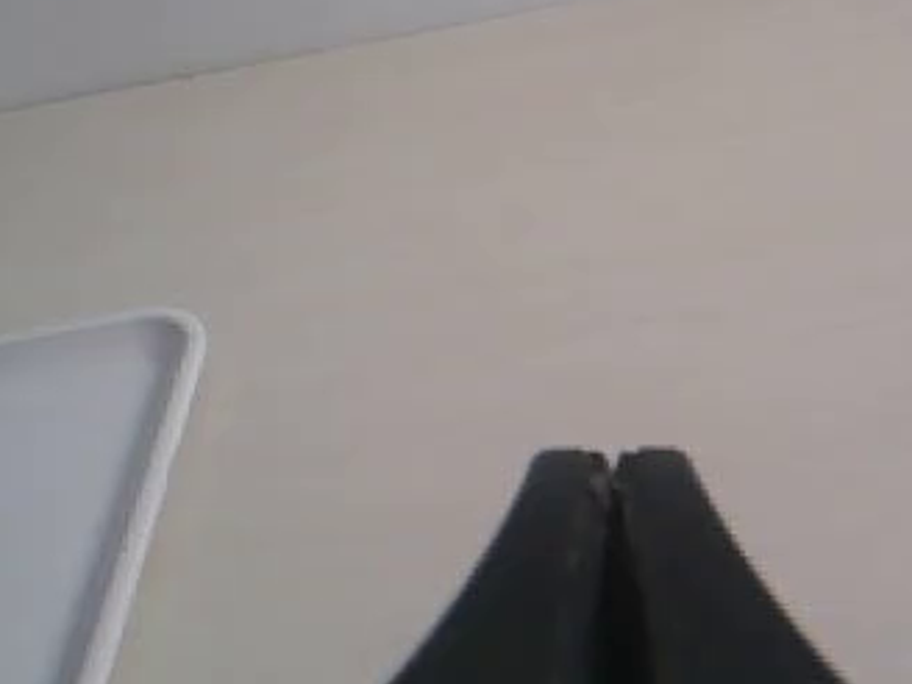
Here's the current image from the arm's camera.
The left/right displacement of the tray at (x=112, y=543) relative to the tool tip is 5.6 inches to the left.
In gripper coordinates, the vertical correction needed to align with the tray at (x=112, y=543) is 6.9 inches down.
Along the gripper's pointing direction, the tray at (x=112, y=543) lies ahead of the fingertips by 9.6 inches.
